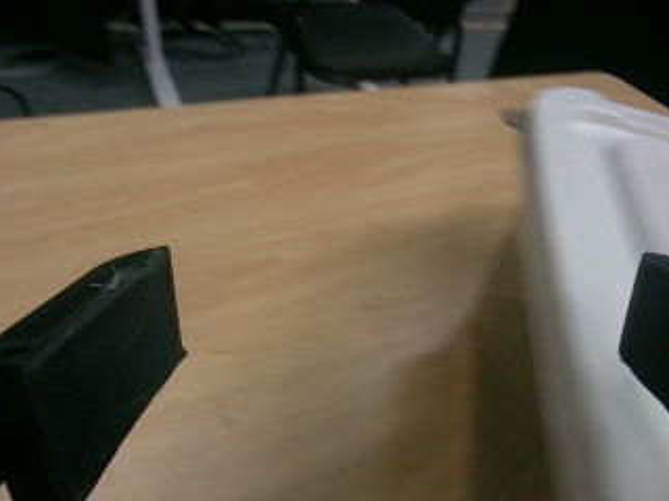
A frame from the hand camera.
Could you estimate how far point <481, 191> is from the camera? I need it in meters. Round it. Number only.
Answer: 0.37
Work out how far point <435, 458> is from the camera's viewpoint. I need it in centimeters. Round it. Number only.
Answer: 21
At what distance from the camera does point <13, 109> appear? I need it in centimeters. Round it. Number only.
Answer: 144
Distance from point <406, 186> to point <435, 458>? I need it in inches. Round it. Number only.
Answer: 8
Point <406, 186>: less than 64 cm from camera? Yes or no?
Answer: Yes.
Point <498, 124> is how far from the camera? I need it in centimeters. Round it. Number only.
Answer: 46
